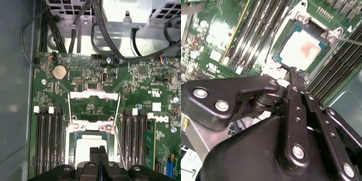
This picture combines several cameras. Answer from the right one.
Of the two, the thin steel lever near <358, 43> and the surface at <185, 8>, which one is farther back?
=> The thin steel lever near <358, 43>.
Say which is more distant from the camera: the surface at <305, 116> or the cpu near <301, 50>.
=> The cpu near <301, 50>.
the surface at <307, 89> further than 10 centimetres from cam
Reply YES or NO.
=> YES.
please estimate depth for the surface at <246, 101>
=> 10.2 centimetres.
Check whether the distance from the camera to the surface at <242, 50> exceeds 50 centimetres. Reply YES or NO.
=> NO.
